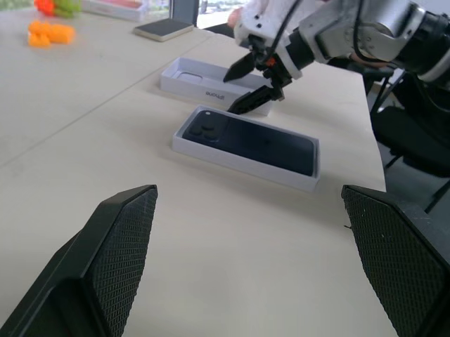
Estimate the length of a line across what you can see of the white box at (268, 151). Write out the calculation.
Real span ≈ 16.5 cm
Edge pixels: (182, 125), (320, 168)
Span in pixels = √((320 - 182)² + (168 - 125)²) = 145 px
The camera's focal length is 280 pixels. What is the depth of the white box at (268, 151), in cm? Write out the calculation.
Depth = focal length · real span / span in pixels = 280 · 16.5 / 145 = 31.9 cm
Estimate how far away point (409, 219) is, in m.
0.070
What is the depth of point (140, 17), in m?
0.658
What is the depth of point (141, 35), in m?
0.594
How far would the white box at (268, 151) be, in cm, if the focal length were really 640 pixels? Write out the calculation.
Depth = focal length · real span / span in pixels = 640 · 16.5 / 145 = 72.8 cm
